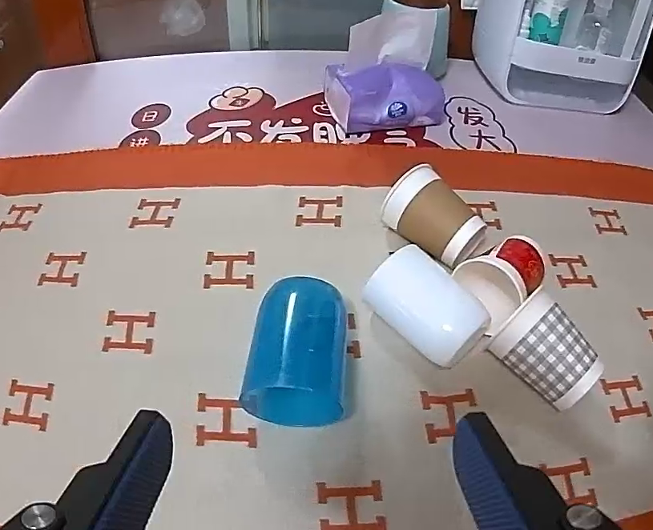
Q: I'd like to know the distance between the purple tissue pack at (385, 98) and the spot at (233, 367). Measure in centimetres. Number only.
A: 39.5
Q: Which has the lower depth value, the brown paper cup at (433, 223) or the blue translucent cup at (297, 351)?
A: blue translucent cup
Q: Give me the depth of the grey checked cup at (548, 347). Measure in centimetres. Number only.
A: 35.3
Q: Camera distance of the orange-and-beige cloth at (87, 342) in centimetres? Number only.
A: 40.3
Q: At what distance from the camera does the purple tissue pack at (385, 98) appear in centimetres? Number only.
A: 60.5
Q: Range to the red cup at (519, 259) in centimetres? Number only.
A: 40.4
